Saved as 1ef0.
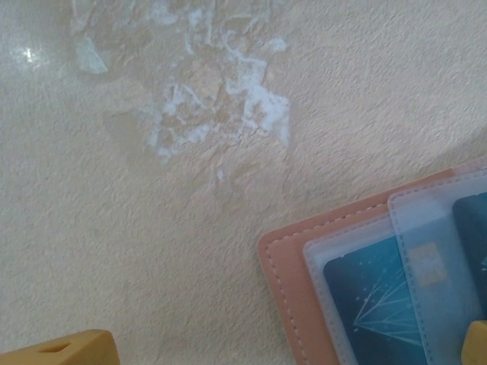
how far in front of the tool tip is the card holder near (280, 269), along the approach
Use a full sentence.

The along-axis distance from the fingertips to the card holder near (280, 269) works out to 0.013 m.

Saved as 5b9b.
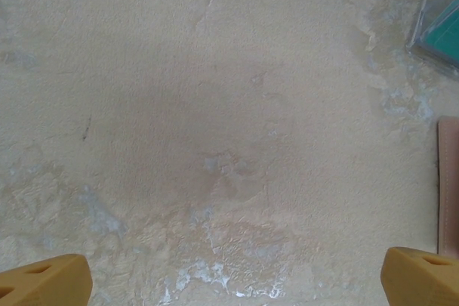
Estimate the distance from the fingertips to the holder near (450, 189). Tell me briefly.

The holder near (450, 189) sits 0.189 m from the gripper's fingertips.

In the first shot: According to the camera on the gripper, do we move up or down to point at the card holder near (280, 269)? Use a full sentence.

To point right at the card holder near (280, 269), the image-frame shift for the gripper is up.

